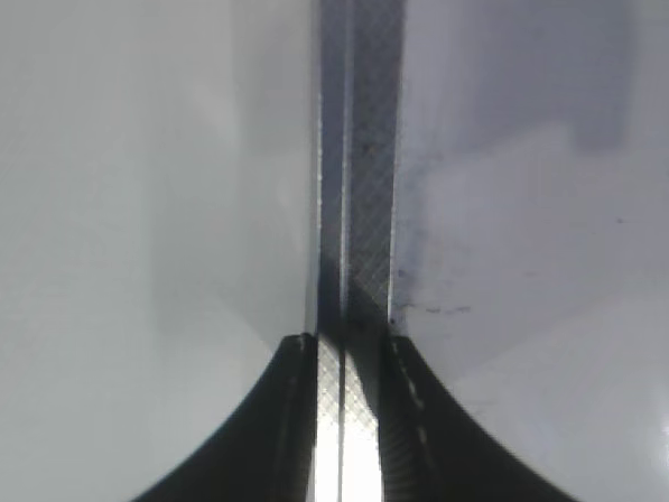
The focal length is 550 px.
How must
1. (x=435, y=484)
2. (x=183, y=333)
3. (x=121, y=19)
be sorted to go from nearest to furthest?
1. (x=435, y=484)
2. (x=121, y=19)
3. (x=183, y=333)

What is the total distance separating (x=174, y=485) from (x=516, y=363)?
77 mm

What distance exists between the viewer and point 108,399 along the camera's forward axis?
0.391ft

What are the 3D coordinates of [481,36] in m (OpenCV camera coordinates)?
(0.026, -0.038, 0.098)

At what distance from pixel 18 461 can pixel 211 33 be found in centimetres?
10.1

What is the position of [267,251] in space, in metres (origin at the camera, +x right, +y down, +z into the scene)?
(-0.013, 0.000, 0.110)

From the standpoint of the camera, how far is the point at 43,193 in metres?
0.10

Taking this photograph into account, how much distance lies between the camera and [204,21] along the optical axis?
3.78 inches

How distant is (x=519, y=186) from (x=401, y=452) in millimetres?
54

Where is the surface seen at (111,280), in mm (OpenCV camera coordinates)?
(-44, 6, 111)

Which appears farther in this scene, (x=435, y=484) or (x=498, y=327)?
(x=498, y=327)

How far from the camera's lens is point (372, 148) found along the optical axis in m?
0.10

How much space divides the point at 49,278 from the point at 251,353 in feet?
0.14

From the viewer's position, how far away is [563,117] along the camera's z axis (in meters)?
0.10

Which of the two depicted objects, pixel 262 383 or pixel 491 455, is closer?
pixel 491 455

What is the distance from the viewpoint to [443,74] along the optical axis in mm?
100

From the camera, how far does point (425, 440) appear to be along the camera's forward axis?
79mm

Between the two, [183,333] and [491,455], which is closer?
[491,455]

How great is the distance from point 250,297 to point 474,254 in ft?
0.15

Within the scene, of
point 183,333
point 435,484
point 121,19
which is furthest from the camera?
point 183,333

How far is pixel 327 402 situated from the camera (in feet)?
0.40

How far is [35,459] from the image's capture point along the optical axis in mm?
125

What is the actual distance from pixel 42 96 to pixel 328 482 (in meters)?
0.10
